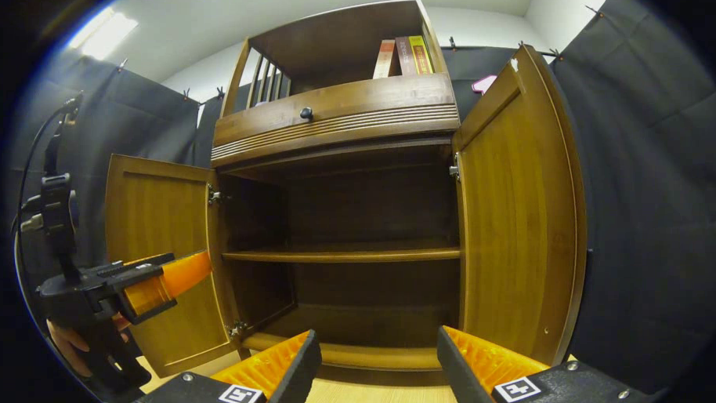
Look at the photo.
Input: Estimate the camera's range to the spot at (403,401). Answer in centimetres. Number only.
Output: 36.2
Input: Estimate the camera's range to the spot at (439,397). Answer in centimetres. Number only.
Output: 35.1
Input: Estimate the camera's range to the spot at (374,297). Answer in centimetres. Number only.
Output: 81.1
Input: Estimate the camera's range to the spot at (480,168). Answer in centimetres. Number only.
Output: 29.5
